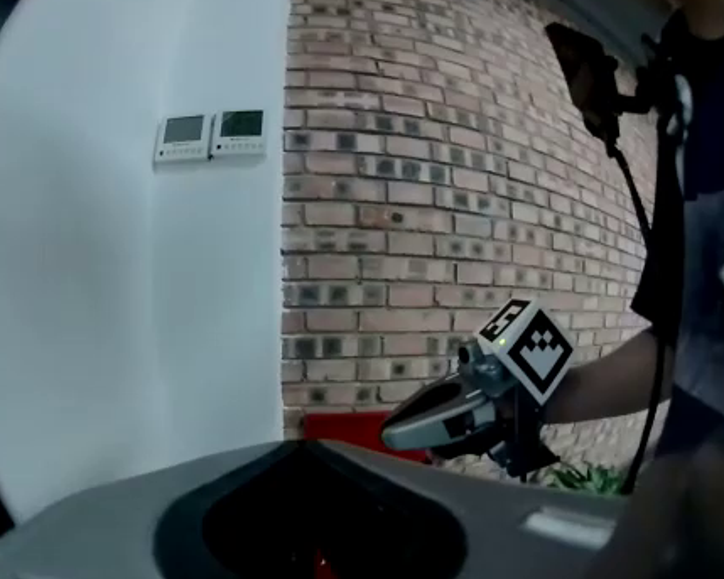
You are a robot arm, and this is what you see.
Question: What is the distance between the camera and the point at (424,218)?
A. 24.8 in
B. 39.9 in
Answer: A.

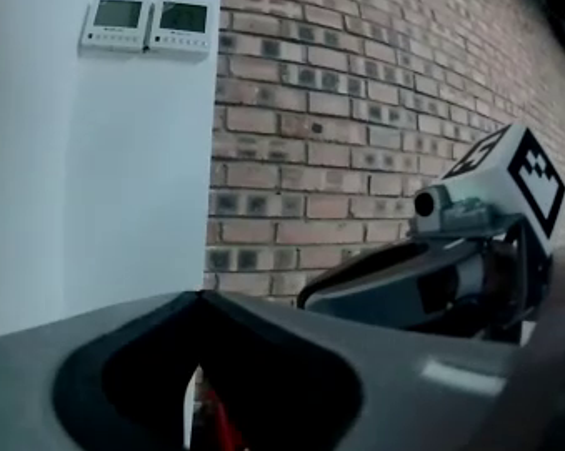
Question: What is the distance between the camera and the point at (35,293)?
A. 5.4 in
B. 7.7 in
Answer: B.

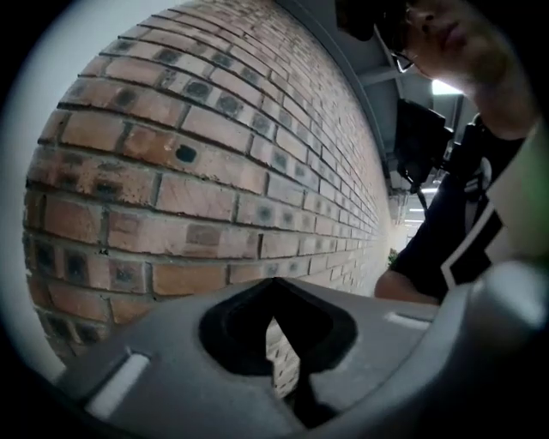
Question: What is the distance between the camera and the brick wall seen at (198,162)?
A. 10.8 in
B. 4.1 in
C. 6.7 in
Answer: C.

